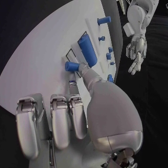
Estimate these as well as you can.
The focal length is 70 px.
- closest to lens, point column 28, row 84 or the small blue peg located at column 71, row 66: Point column 28, row 84
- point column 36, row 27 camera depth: 0.086 metres
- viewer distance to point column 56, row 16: 0.107 metres
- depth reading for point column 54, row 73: 0.124 metres
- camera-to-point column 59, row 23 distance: 0.115 metres
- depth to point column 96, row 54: 0.220 metres
